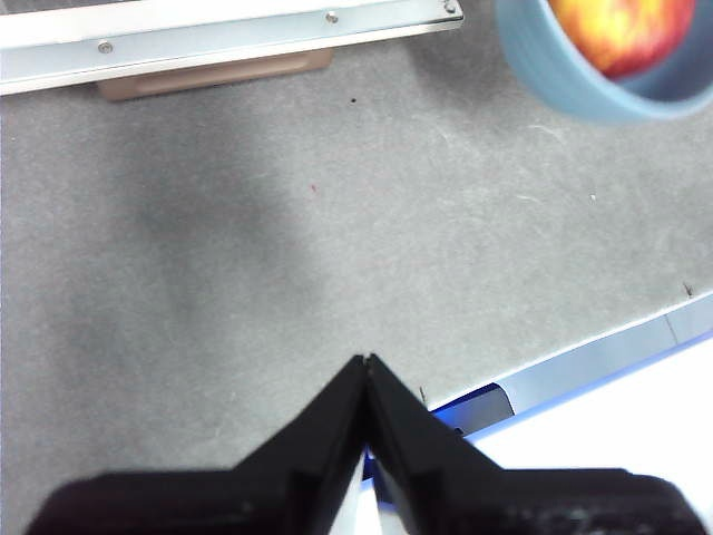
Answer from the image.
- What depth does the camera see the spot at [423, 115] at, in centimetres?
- 34.0 cm
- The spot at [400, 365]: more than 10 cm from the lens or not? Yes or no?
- Yes
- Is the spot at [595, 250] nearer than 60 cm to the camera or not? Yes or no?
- Yes
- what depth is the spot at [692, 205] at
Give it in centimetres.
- 38.4 cm
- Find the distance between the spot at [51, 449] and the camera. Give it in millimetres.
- 244 mm
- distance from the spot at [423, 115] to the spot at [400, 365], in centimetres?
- 16.6 cm
